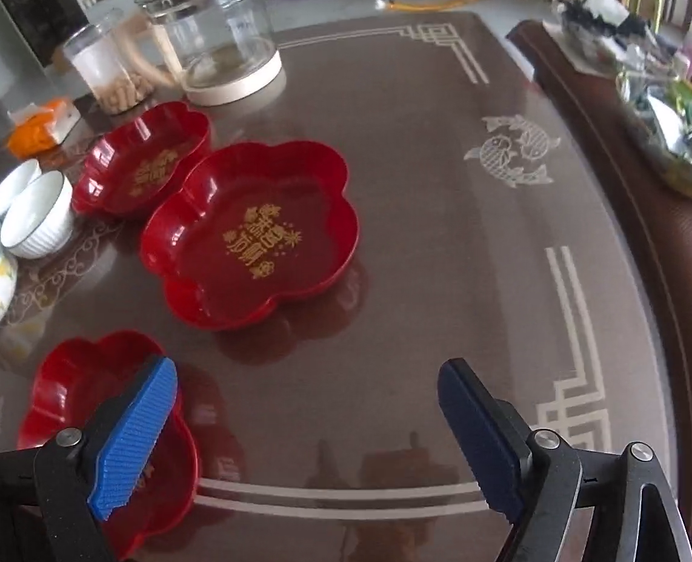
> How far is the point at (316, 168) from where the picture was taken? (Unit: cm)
Depth: 30.6 centimetres.
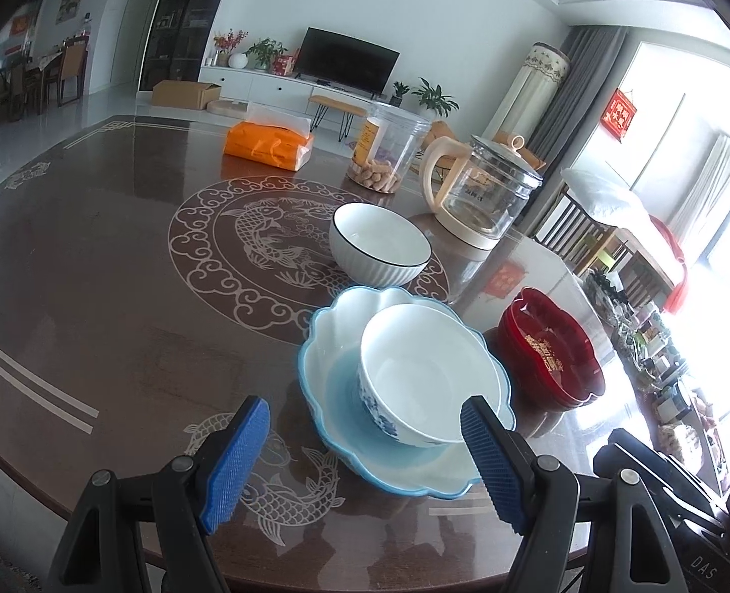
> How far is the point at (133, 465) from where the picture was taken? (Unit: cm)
Depth: 13.6 centimetres.
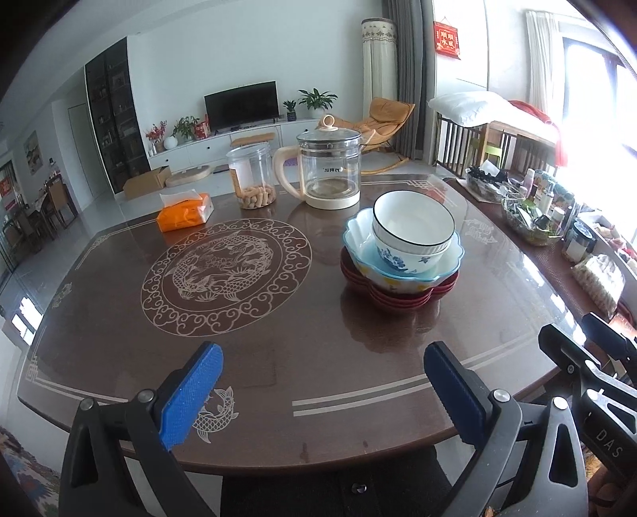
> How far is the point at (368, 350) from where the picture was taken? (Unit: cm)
Depth: 30.3 centimetres.
